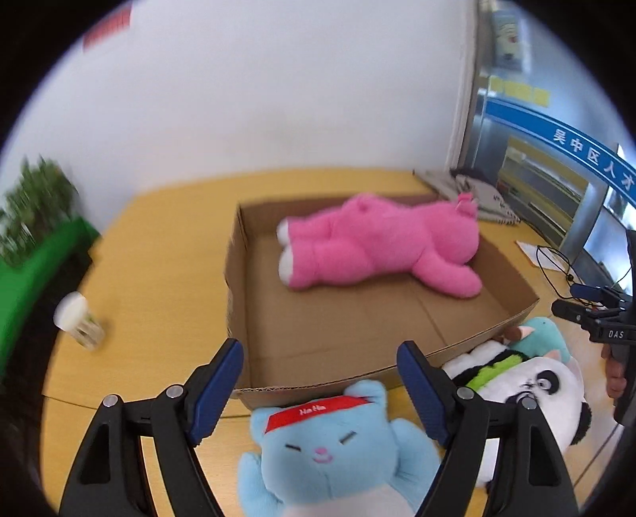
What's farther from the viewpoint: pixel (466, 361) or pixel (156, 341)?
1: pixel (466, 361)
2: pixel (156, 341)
2
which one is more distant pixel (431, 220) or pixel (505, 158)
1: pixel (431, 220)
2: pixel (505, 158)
2
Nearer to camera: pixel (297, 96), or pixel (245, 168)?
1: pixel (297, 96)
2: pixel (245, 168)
1
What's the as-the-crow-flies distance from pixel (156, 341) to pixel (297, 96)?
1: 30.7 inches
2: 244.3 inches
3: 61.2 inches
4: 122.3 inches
1
